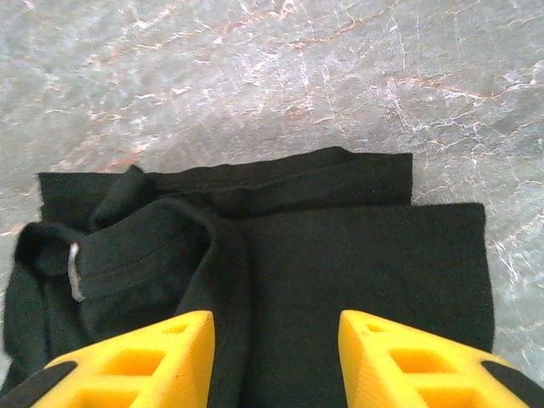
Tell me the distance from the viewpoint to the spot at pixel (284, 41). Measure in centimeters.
It's about 20.4 centimeters away.

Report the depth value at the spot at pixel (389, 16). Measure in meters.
It's about 0.181 meters away.

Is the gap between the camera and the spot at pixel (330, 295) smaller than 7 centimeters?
no

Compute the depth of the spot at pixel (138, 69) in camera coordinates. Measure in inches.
I'd say 9.8 inches.

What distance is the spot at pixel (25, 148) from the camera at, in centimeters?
Around 29.5 centimeters.

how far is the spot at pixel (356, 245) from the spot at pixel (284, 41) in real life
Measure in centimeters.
Just about 13.3 centimeters.

